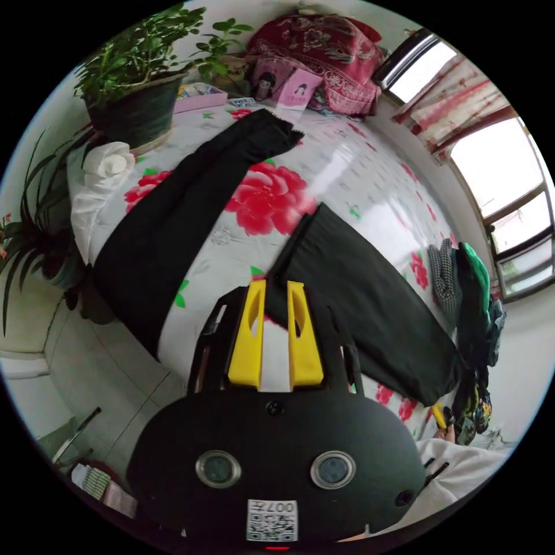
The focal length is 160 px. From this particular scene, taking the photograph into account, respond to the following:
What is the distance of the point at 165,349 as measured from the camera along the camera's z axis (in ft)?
0.640

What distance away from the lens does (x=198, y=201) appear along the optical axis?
25.2 cm

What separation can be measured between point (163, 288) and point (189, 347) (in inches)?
3.75

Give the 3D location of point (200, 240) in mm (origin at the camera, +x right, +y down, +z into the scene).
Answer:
(-133, -71, 247)

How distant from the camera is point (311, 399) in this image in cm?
4.9

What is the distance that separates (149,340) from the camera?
0.191m

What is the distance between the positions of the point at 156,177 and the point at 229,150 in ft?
0.581

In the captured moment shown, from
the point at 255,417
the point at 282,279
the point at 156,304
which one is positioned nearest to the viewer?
the point at 255,417

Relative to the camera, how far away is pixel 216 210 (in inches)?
10.56

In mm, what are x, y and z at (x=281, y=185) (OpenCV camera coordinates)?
(3, -228, 340)

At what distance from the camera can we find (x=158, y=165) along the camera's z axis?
0.825ft

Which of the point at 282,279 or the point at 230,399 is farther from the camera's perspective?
the point at 282,279

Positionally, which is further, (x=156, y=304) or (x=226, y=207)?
(x=226, y=207)

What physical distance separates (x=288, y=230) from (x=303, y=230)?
0.111 feet

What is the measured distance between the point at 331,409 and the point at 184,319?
0.230 m

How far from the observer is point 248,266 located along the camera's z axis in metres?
0.267

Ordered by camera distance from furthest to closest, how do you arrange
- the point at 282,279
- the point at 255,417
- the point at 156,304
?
the point at 282,279
the point at 156,304
the point at 255,417

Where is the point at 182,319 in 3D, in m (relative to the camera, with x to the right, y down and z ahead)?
(-0.143, 0.053, 0.210)

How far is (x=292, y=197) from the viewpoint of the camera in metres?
0.342

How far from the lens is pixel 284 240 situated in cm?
30.4

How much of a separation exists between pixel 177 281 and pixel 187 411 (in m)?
0.221

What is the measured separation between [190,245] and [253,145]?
311mm
